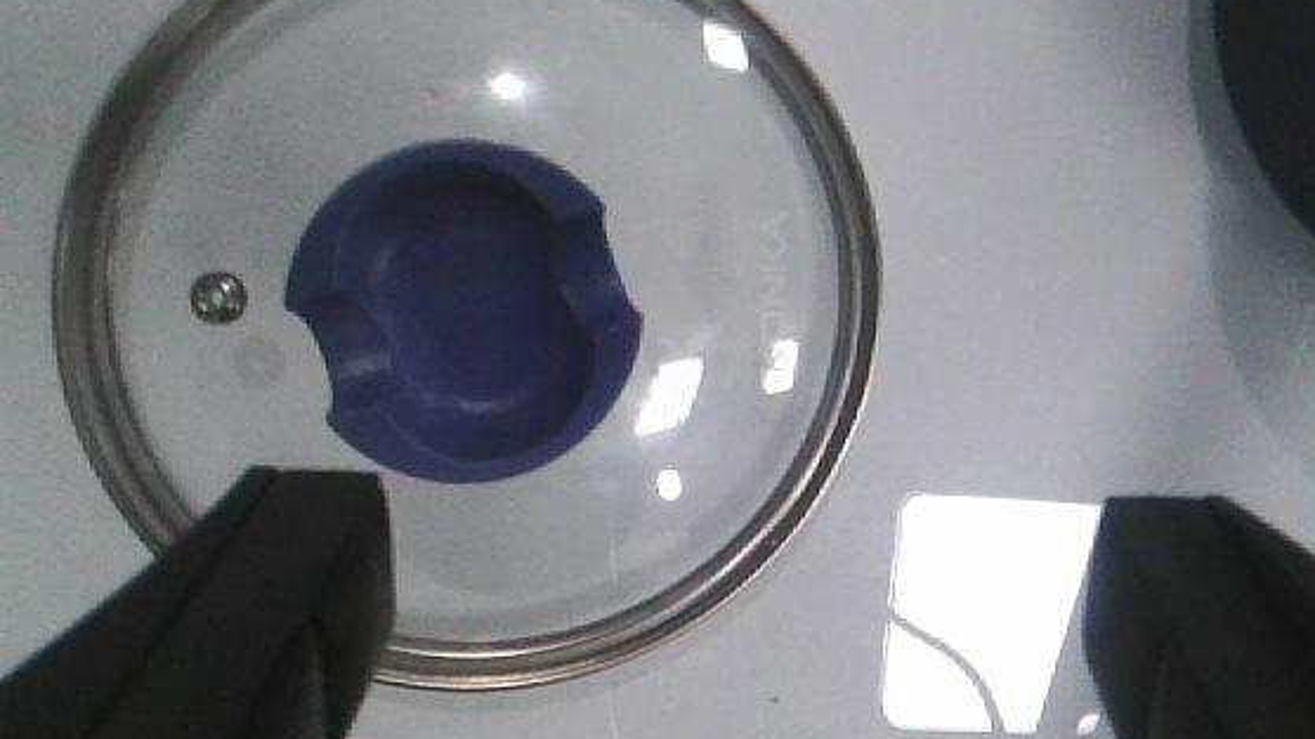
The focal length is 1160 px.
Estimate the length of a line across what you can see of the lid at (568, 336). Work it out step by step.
Physical size ≈ 17.7 cm
Edges: (119, 83), (824, 481)
Size in the image = √((824 - 119)² + (481 - 83)²) = 810 px
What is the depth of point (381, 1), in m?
0.256
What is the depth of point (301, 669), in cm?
8.4
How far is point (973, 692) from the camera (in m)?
0.280
